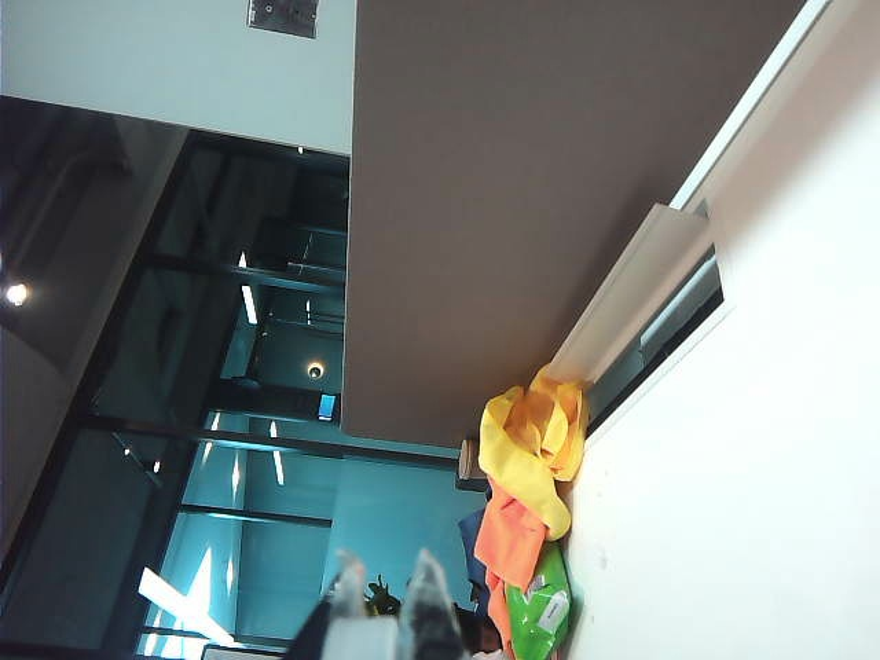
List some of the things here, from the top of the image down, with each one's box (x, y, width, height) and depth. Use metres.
yellow cloth: [478, 367, 110, 173], 0.891 m
orange cloth: [474, 480, 72, 177], 0.861 m
dark blue cloth: [458, 509, 32, 107], 0.965 m
green plastic bag: [506, 542, 66, 118], 0.766 m

